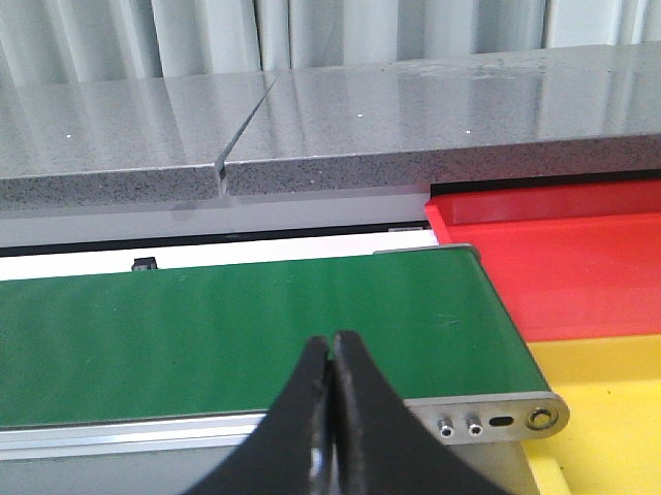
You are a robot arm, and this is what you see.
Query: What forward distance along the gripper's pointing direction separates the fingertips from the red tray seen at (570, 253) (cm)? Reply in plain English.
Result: About 36.1 cm along the axis.
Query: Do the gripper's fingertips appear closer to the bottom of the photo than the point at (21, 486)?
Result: No.
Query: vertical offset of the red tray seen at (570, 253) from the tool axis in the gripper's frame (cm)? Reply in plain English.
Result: Move the gripper 11.9 cm down.
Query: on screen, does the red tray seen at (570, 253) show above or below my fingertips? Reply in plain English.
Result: In the frame, the red tray seen at (570, 253) is above the fingertips.
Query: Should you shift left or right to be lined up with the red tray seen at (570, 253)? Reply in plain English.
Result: Right, I think.
